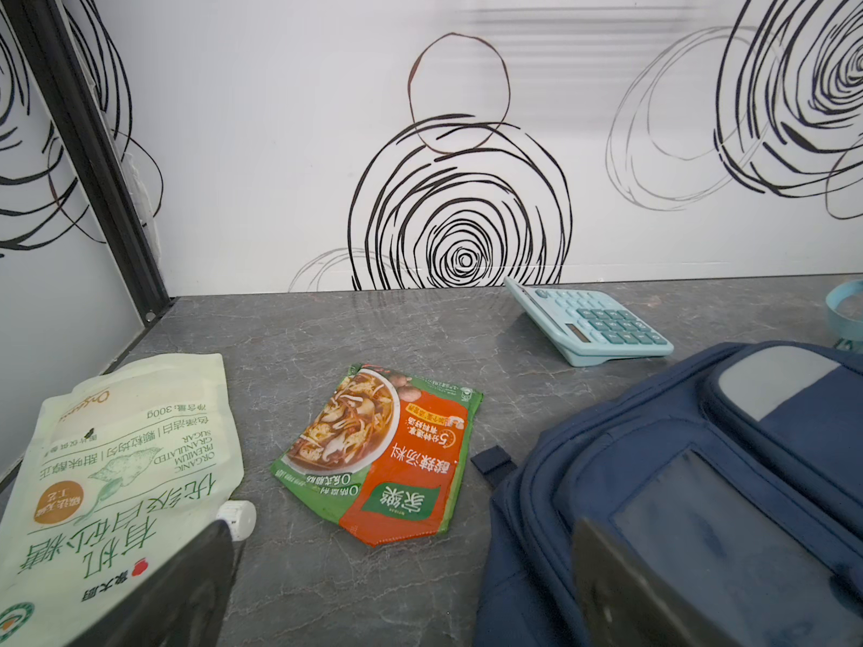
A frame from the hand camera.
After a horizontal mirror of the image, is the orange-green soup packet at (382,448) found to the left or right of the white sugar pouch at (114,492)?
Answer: left
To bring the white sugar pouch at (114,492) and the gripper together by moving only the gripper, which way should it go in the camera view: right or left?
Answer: left
